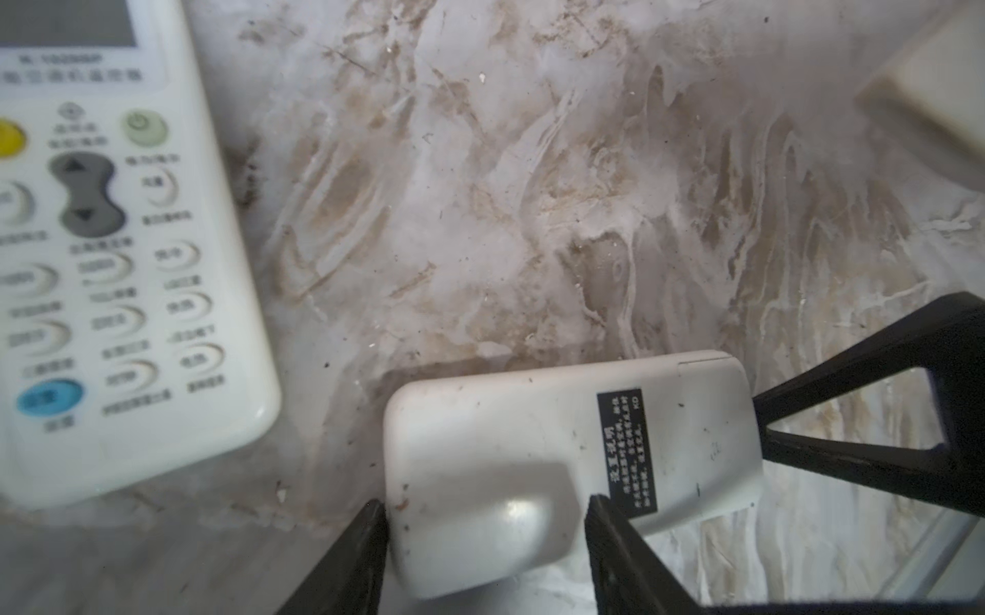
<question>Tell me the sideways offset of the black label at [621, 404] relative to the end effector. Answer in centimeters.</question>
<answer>4.5 right</answer>
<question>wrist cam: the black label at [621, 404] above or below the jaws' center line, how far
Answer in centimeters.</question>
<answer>1.4 up</answer>
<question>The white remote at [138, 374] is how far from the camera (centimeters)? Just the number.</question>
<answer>7.3</answer>
